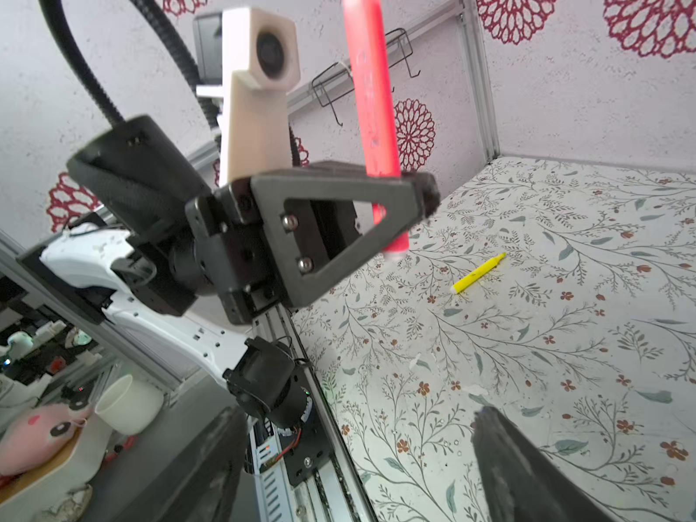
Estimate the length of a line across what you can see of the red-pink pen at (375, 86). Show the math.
Actual span ≈ 1.4 cm
Endpoints: (355, 90), (389, 85)
Span in pixels = √((389 − 355)² + (90 − 85)²) = 34 px
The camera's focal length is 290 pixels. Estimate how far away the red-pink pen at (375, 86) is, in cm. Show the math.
Depth = focal length × actual span / span in pixels = 290 × 1.4 / 34 = 11.9 cm
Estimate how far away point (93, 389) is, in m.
0.825
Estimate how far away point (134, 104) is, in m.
0.511
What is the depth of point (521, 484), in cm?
6.9
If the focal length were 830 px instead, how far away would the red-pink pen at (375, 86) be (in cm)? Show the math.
Depth = focal length × actual span / span in pixels = 830 × 1.4 / 34 = 34.2 cm
